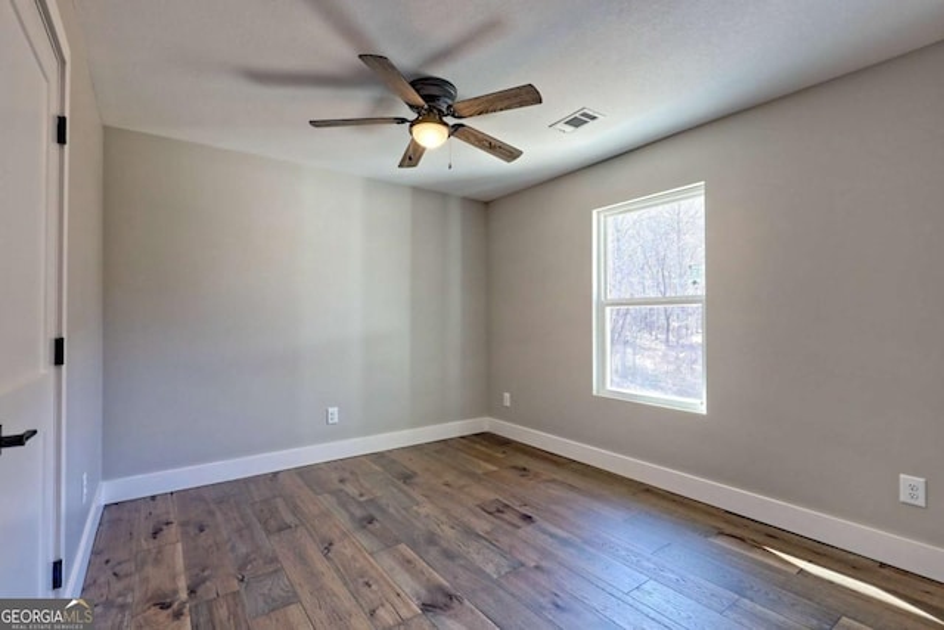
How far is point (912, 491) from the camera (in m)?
2.018
